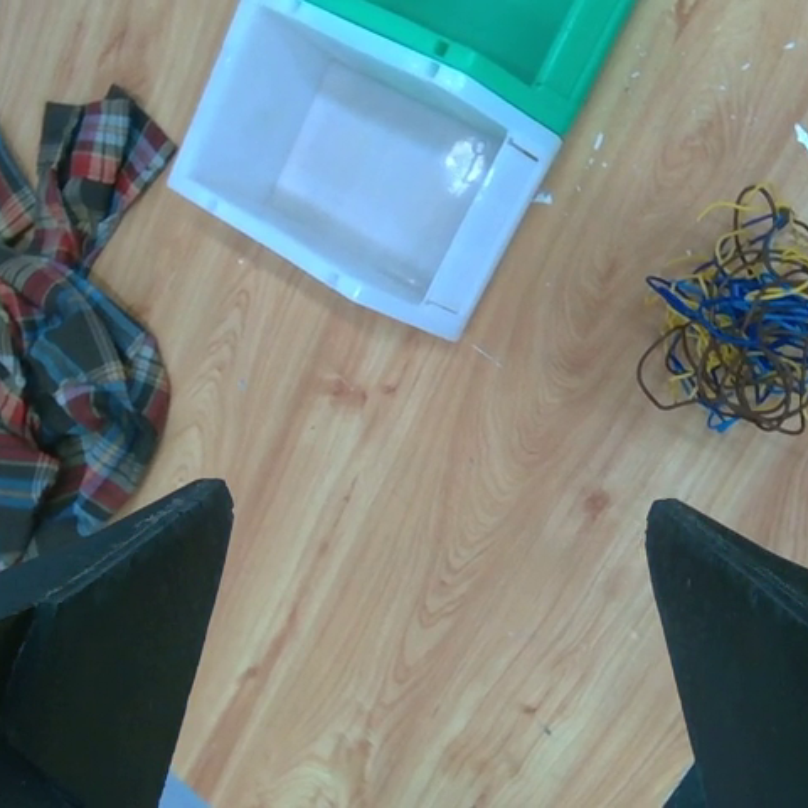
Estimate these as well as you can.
| fingertip plane to the green plastic bin at x=527, y=46 (meters) | 0.335 |
| viewer distance to the white plastic bin at x=354, y=155 (meters) | 0.450 |
| remaining stroke from the jaw tips to the small white scrap at x=805, y=138 (meters) | 0.254 |
| hand lateral shift for the green plastic bin at x=527, y=46 (meters; count right as positive) | +0.044 |
